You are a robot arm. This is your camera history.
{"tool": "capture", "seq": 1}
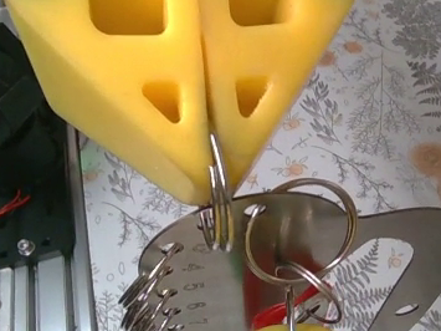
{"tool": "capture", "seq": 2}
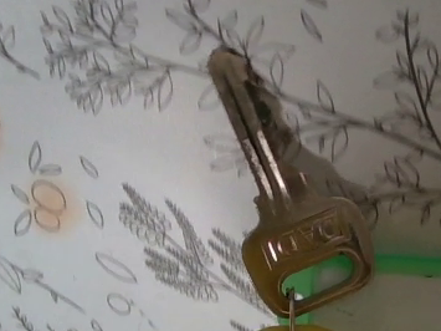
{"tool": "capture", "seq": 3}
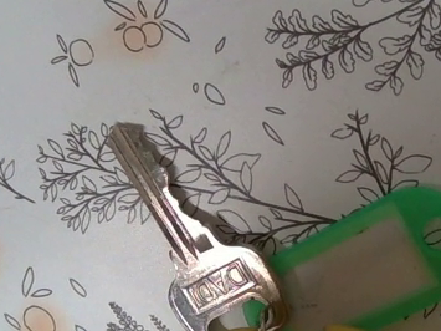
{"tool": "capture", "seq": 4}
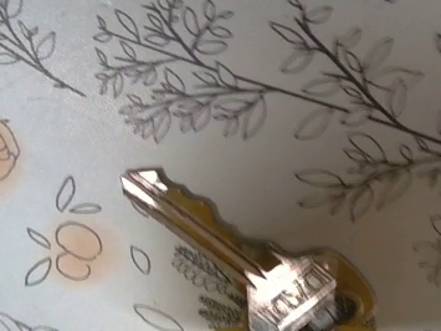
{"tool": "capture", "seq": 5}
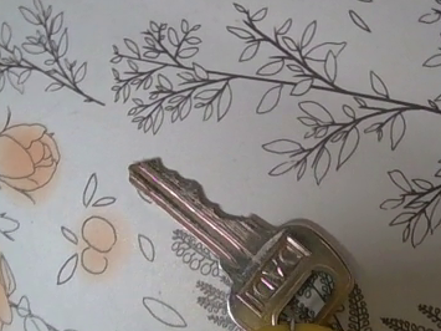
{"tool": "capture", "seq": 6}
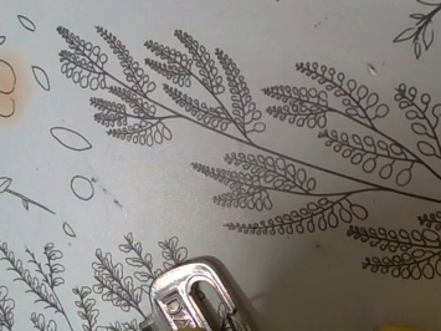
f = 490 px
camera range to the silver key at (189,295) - 0.105 m
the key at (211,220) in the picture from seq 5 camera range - 0.106 m
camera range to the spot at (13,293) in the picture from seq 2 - 0.138 m
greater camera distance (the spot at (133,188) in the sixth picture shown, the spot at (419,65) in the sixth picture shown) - The spot at (133,188) in the sixth picture shown
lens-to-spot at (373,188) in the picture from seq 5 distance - 0.095 m
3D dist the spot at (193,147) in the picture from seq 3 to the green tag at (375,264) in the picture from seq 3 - 0.043 m
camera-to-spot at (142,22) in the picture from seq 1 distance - 0.076 m
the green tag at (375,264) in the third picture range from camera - 0.091 m
